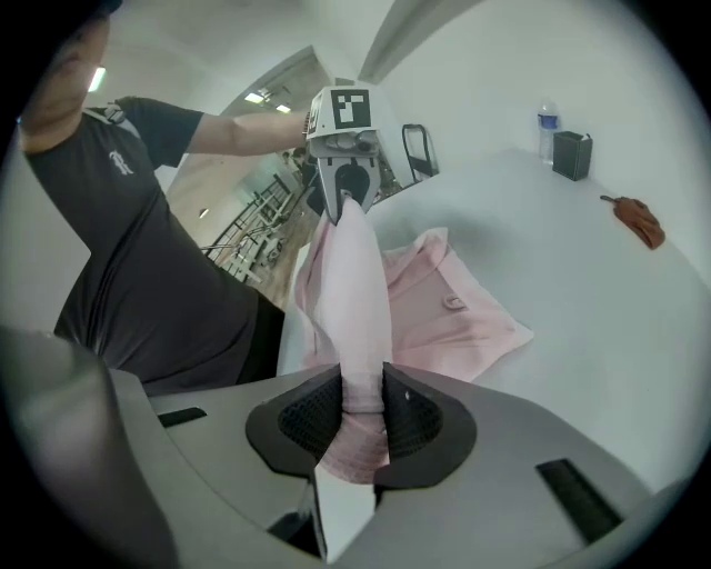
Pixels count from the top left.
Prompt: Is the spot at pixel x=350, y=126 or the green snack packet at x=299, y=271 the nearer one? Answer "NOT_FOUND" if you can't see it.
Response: NOT_FOUND

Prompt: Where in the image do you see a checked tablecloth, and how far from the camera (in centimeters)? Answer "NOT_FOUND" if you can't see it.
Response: NOT_FOUND

Prompt: Locate any garment and estimate the distance from the camera (centimeters). Answer "NOT_FOUND" if you can't see it.
Response: x=444, y=295, 26.7 cm

